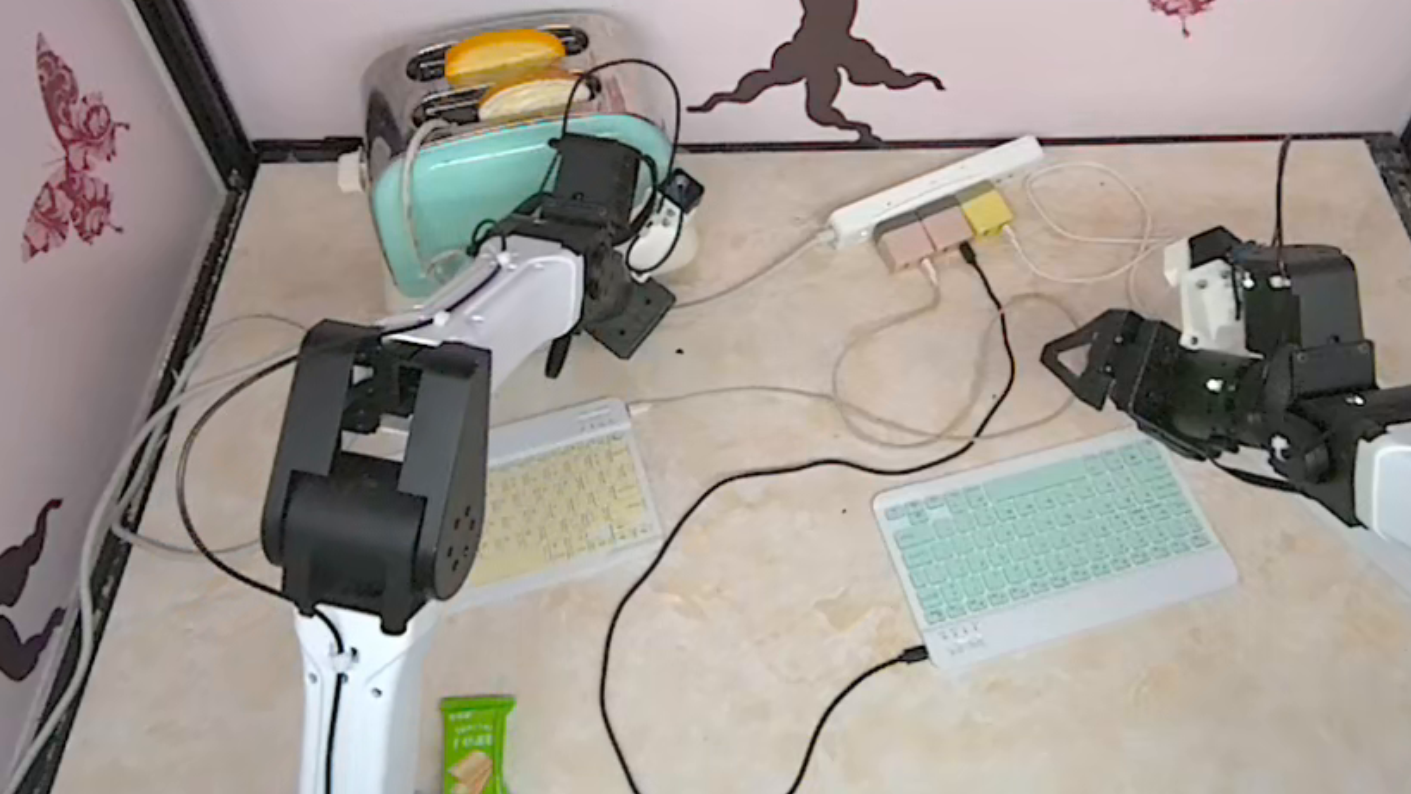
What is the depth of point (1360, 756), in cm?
86.5
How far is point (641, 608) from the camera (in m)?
0.932
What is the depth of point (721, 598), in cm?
94.0
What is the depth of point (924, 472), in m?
0.997
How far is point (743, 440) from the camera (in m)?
1.031
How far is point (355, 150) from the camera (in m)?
1.062
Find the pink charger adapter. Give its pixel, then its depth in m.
(910, 247), 1.131 m
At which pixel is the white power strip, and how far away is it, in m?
(851, 228), 1.130 m
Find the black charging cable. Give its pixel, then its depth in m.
(984, 281), 1.130 m
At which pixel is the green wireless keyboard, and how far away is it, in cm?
(994, 558), 95.4 cm
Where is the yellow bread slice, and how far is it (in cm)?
(498, 55), 103.1 cm
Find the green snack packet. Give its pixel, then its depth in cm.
(478, 738), 86.0 cm
